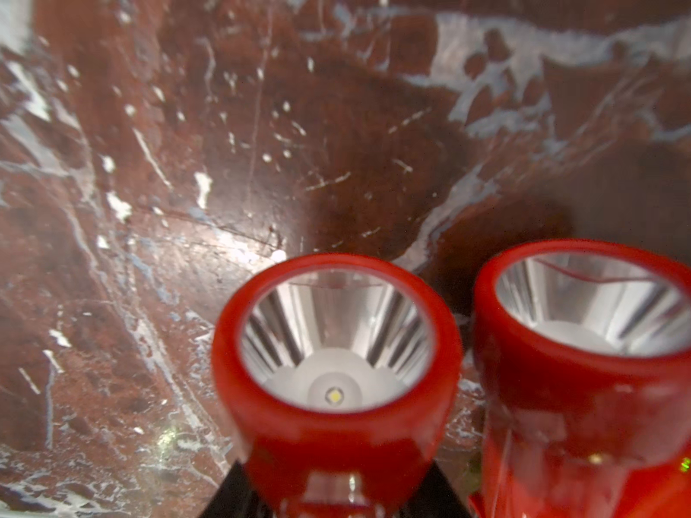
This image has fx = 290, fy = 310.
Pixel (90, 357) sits 115mm from the camera.
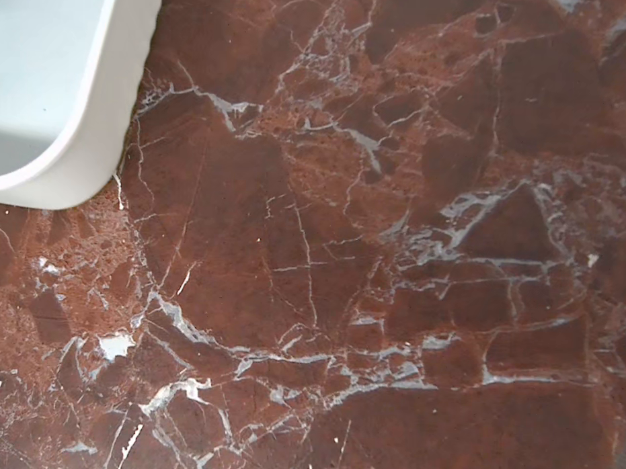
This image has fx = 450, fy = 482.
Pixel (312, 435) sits 229mm from the camera.
